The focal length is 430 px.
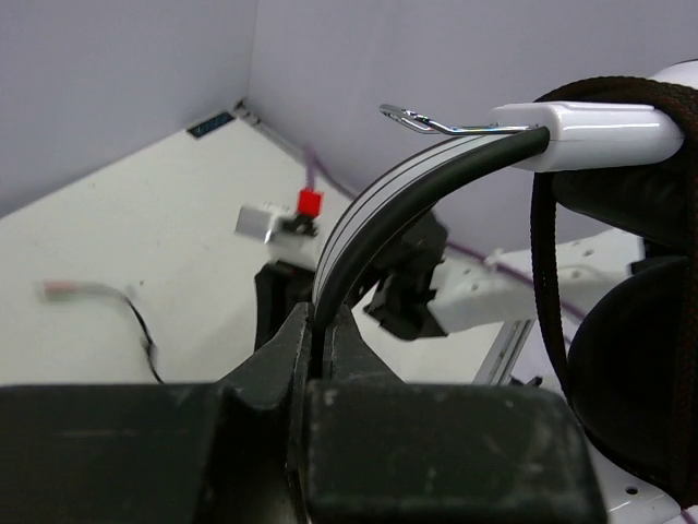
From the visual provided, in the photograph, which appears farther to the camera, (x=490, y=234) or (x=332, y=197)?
(x=332, y=197)

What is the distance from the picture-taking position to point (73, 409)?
33mm

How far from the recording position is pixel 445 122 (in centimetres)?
70.3

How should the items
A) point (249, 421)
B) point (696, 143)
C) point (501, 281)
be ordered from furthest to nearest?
point (501, 281) → point (696, 143) → point (249, 421)

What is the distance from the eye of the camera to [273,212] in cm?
33.5

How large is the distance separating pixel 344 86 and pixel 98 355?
58.6 cm

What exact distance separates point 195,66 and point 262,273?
550 millimetres

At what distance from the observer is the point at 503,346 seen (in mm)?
757

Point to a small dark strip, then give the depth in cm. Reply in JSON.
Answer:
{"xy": [214, 123], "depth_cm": 87.5}

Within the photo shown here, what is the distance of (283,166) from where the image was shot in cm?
87.1

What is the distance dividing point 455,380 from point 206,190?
1.787 feet

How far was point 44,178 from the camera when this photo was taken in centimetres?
64.3

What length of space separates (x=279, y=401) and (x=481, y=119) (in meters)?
0.691

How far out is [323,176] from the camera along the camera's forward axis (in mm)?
895

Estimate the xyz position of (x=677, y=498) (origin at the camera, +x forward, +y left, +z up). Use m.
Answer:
(0.149, -0.118, -0.081)

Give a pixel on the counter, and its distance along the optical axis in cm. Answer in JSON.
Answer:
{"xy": [131, 251], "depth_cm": 66.8}

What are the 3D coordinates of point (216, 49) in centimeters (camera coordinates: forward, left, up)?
(76.5, 22.4, 38.9)

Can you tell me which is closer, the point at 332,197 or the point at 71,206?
the point at 71,206

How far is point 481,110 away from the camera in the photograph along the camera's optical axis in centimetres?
66.0
